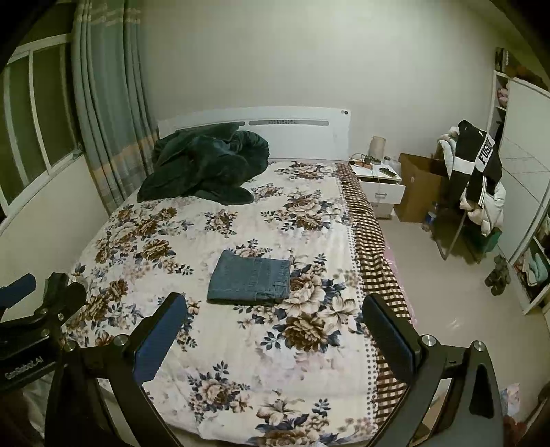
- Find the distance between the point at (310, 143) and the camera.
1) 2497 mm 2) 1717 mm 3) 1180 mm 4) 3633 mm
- 2
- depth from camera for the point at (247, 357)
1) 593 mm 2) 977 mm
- 1
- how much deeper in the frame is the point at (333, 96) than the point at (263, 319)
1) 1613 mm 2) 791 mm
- 2
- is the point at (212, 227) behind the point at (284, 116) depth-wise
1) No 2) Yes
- 1
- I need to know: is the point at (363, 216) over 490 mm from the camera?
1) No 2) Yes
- 2
